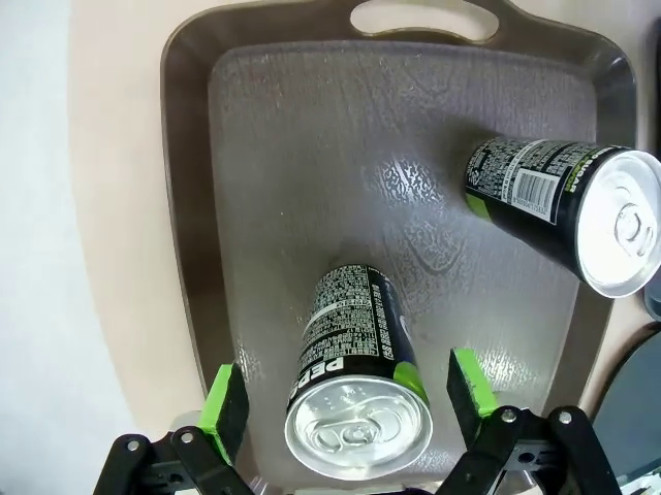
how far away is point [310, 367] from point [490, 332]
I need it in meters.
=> approx 0.165 m
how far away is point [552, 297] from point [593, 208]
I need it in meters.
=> approx 0.166 m
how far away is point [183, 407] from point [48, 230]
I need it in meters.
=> approx 0.176 m
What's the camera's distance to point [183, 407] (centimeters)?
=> About 27.1 cm.
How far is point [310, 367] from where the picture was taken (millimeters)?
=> It's about 127 mm away.
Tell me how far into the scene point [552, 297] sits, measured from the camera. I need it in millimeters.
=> It's roughly 234 mm from the lens.
